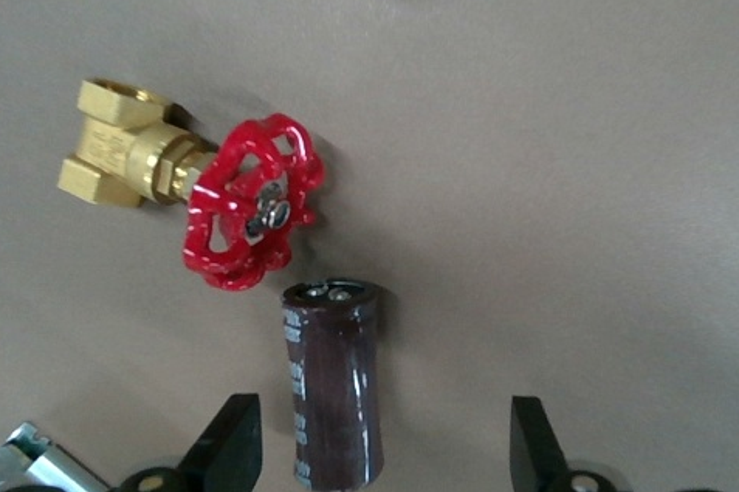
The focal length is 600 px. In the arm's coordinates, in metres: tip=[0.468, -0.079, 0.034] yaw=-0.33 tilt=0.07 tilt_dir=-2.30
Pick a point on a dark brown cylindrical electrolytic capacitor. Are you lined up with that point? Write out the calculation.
Dark brown cylindrical electrolytic capacitor: pixel (335, 382)
Where the gripper would land: (395, 377)
Gap right in the picture ≈ -0.016 m
Gap up in the picture ≈ 0.012 m
Picture right, in the arm's axes = (cos(yaw), sin(yaw)) = (cos(-0.33), sin(-0.33)) = (0.946, -0.324)
Picture up, in the arm's axes = (-sin(yaw), cos(yaw)) = (0.324, 0.946)
Move = gap right × picture right + gap up × picture up = -0.016 × (0.946, -0.324) + 0.012 × (0.324, 0.946) = (-0.011, 0.017) m
New position = tip + move = (0.468, -0.079) + (-0.011, 0.017) = (0.457, -0.062) m
Length of the move = √((-0.011)² + 0.017²) = 0.02025 m
Lined up (within 0.02 m)? 0.02025 ≥ 0.02, so no
